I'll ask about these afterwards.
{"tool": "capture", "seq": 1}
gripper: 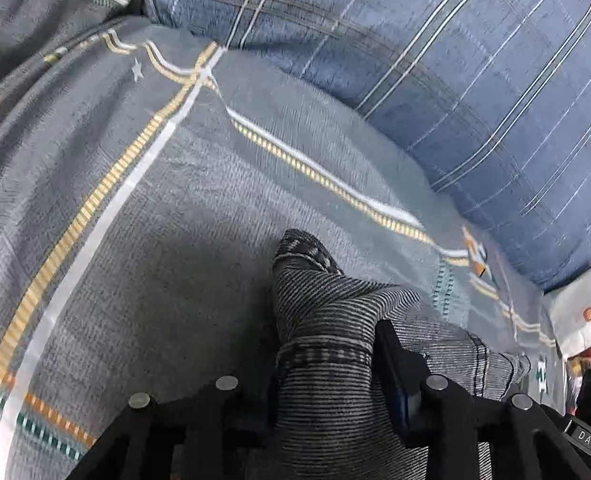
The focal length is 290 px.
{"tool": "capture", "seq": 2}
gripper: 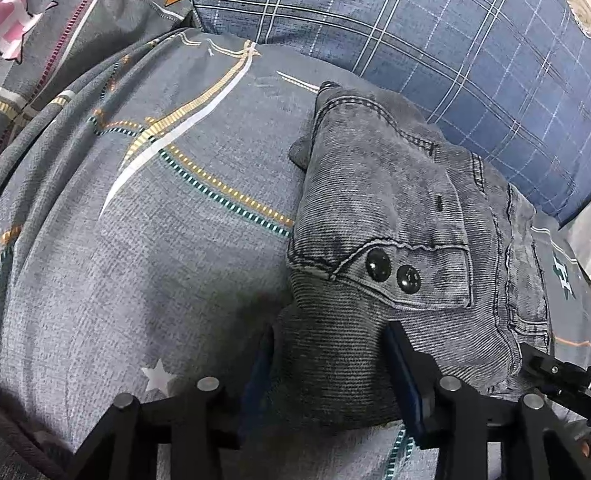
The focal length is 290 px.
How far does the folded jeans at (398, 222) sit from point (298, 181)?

9.6 cm

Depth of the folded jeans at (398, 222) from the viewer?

14.0 cm

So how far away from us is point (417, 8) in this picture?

31.1 cm

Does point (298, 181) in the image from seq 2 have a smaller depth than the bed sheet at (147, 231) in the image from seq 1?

no

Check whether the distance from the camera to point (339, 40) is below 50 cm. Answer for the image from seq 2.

yes

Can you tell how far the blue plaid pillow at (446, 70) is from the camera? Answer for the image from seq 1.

24.1 cm

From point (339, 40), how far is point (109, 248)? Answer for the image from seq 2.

40.7 cm

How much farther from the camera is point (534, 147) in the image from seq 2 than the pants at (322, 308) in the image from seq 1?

32.4 cm

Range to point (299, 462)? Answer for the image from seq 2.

12.9 cm

